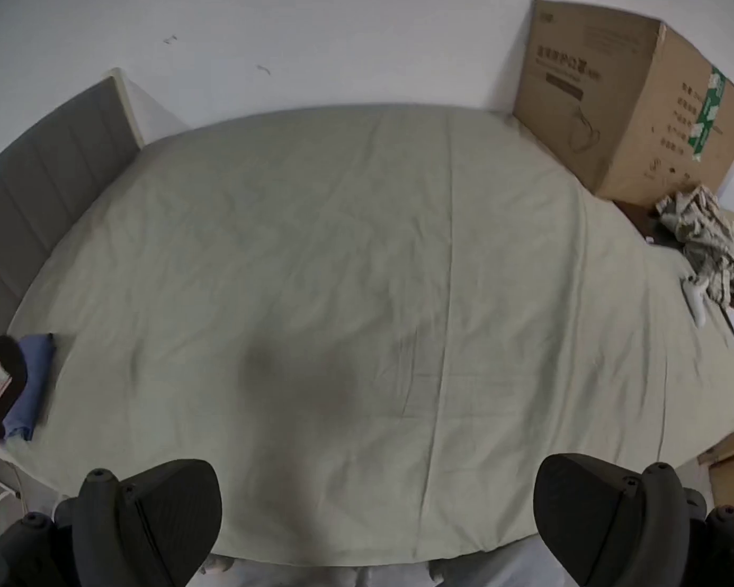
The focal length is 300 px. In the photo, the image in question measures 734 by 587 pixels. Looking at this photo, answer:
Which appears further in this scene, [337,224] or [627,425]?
[337,224]

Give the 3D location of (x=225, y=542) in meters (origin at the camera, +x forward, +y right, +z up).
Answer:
(0.204, -0.142, -0.238)

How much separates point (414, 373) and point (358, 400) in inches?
2.68

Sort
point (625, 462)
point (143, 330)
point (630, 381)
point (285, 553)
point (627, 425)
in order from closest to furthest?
point (285, 553), point (625, 462), point (627, 425), point (630, 381), point (143, 330)

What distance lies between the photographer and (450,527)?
21.6cm

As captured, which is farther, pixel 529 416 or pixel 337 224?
pixel 337 224

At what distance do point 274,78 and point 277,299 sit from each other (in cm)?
92.8

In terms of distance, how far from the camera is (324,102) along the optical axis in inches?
37.19

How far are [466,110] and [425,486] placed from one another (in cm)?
108.5

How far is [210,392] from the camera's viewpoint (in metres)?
0.303

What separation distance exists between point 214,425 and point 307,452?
10.9cm

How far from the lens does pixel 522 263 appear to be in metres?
0.415

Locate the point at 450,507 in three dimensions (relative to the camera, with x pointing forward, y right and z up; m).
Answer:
(0.228, 0.078, -0.201)

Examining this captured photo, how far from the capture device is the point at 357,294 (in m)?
0.383

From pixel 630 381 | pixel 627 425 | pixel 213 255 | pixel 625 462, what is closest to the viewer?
pixel 625 462

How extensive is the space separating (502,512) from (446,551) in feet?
0.219

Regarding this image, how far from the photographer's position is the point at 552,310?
36.0 centimetres

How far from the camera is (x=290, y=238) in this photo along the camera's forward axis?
45.3 cm

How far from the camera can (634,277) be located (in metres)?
0.404

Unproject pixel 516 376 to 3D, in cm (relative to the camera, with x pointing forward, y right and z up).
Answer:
(30.7, 17.1, -9.4)

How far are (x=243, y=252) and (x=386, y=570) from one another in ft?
1.471

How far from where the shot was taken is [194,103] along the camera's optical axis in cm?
88.1

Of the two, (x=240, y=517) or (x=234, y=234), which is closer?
(x=240, y=517)
